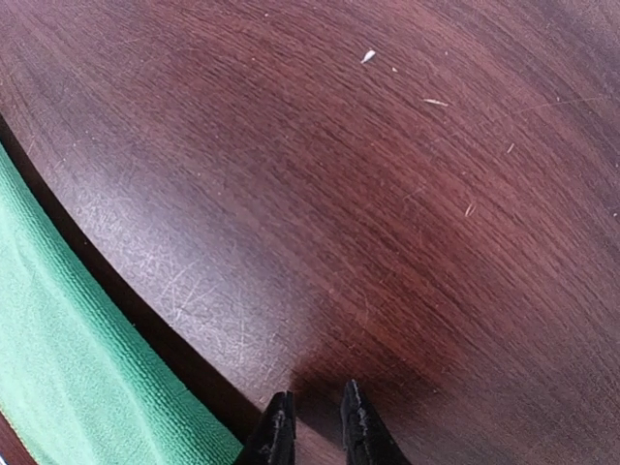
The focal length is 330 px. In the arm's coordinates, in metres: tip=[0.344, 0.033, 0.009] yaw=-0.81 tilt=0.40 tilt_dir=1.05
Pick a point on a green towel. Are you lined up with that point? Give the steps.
Green towel: pixel (89, 396)
Going straight down, the gripper lands at: (320, 403)
Gap right in the picture ≈ -0.094 m
Gap up in the picture ≈ -0.012 m, ignoring height (the point only appears above the landing spot because of the viewpoint)
Picture right, in the arm's axes = (cos(yaw), sin(yaw)) = (cos(-0.81), sin(-0.81)) = (0.689, -0.724)
Picture up, in the arm's axes = (-sin(yaw), cos(yaw)) = (0.724, 0.689)
Move = gap right × picture right + gap up × picture up = -0.094 × (0.689, -0.724) + (-0.012) × (0.724, 0.689) = (-0.073, 0.060) m
New position = tip + move = (0.344, 0.033) + (-0.073, 0.060) = (0.271, 0.093) m
Length of the move = √((-0.073)² + 0.060²) = 0.094 m
Lined up (within 0.02 m)? 0.094 ≥ 0.02, so no
